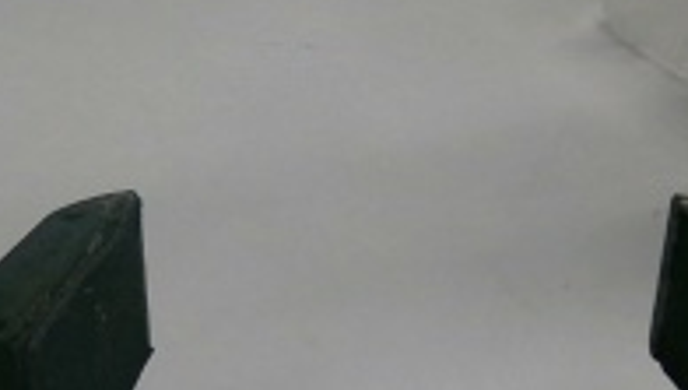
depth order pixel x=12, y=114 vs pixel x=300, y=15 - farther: pixel x=300, y=15
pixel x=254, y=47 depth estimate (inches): 12.6
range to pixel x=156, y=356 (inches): 7.7
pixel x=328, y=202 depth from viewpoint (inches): 9.8
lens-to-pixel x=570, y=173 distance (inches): 10.8
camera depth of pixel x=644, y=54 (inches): 13.6
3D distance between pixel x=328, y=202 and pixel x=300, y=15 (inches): 5.1
